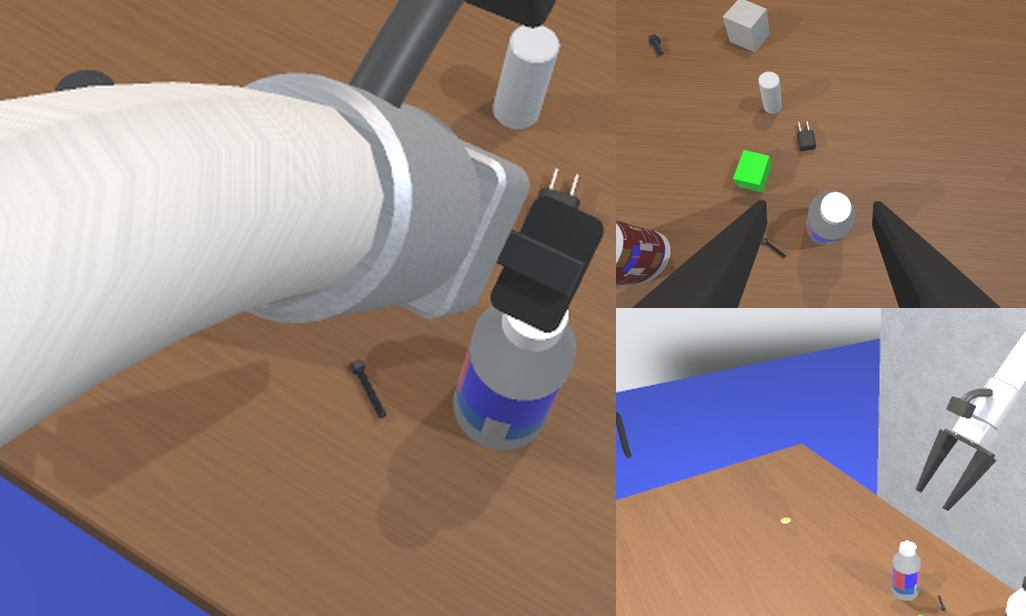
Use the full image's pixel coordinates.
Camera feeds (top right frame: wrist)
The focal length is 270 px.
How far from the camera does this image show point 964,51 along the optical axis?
520 mm

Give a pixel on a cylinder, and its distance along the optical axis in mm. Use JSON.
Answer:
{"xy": [771, 91], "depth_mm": 376}

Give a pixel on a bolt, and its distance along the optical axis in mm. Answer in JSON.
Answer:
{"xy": [772, 247], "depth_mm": 345}

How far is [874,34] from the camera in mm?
519

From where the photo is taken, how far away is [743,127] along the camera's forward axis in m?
0.416

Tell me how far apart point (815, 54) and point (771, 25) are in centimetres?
10.4

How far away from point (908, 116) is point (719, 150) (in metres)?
0.306

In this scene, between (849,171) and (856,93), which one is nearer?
(849,171)

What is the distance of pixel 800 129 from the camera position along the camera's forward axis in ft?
1.343

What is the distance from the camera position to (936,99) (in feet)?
1.536

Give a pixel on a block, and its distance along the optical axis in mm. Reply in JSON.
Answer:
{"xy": [753, 171], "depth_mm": 351}

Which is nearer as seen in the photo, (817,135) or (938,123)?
(817,135)

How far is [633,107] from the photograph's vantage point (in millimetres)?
415

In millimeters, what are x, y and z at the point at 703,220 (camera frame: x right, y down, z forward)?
(-157, 88, 357)

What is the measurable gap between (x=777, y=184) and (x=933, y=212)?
22.7 cm

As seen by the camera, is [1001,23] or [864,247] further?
[1001,23]

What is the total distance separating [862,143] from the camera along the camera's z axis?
1.384 feet

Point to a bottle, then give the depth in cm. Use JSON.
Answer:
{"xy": [830, 217], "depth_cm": 25.9}

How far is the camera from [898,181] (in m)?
0.401

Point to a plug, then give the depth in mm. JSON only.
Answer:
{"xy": [805, 139], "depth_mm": 398}

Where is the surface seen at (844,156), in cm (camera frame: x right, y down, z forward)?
(3.6, 0.3, 41.1)

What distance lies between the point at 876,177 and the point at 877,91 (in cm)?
15.7
